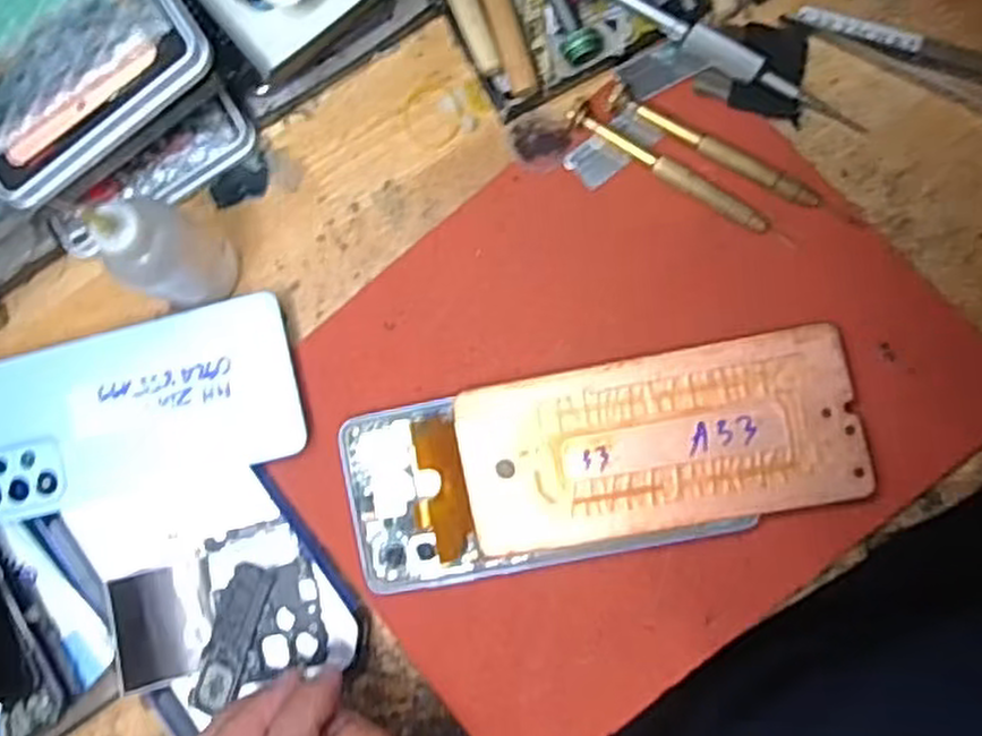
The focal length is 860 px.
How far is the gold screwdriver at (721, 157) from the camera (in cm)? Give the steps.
Opposite edges: (612, 97), (832, 206)
Physical span across the view ≈ 10.0 cm
Span in the image = √((832 - 612)² + (206 - 97)²) = 246 px
Distance = focal length · physical span / span in the image = 860 · 10.0 / 246 = 35.0 cm
